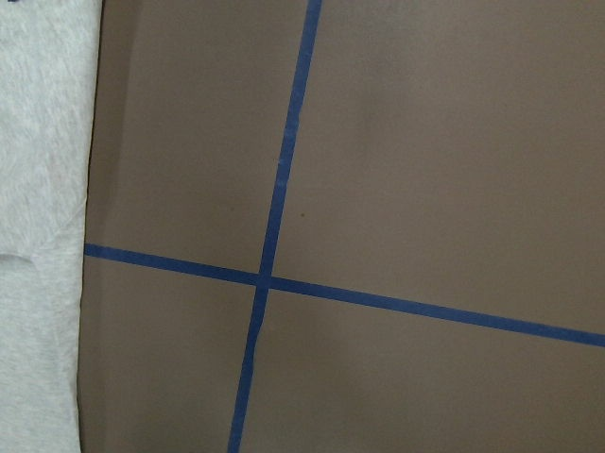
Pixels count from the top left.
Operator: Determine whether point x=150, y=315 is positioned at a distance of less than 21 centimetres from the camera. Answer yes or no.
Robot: No.
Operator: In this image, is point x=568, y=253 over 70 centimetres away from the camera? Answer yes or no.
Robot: No.
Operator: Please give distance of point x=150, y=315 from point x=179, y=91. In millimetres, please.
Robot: Just about 176 millimetres.
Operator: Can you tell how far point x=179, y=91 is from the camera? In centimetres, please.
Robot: Roughly 33 centimetres from the viewpoint.
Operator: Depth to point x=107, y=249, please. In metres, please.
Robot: 0.34 metres from the camera.
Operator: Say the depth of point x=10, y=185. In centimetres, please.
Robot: About 31 centimetres.
